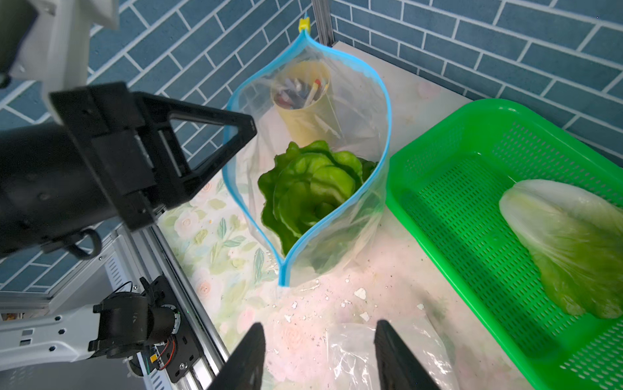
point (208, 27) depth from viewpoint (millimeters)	492
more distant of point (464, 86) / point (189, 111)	point (464, 86)
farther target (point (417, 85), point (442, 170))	point (417, 85)
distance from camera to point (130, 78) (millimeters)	447
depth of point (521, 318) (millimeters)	329
